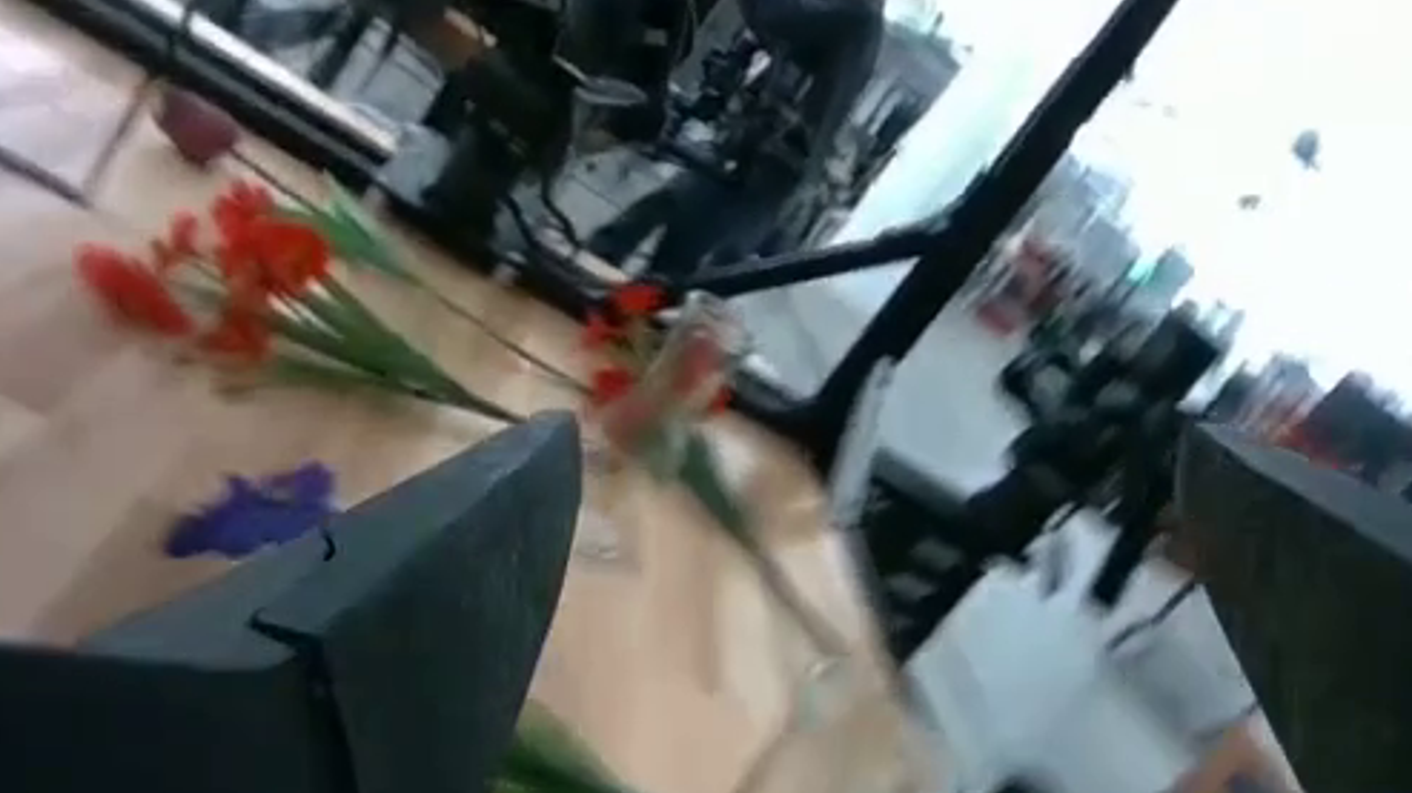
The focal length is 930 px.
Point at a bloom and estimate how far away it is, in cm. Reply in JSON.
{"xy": [121, 279], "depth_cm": 40.9}
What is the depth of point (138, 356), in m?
0.387
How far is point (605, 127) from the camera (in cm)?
69.2
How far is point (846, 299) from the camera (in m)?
0.894
